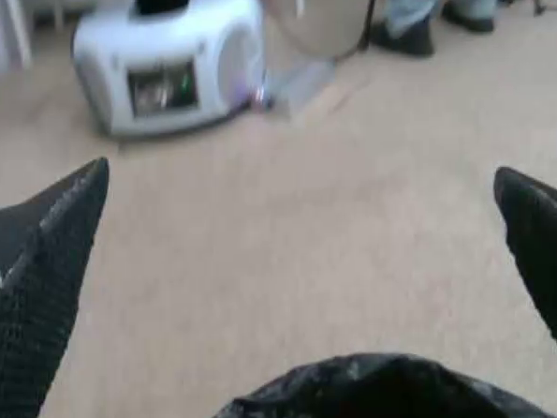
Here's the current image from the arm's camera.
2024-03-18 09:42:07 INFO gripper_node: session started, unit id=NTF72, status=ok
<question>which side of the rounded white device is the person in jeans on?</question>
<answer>to the right of it</answer>
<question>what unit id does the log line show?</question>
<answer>NTF72</answer>
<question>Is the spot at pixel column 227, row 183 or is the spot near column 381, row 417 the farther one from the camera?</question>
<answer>the spot at pixel column 227, row 183</answer>
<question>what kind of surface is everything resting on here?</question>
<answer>it's a plain beige floor that looks like carpet.</answer>
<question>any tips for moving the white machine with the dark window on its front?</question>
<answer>support it from below and keep it level</answer>
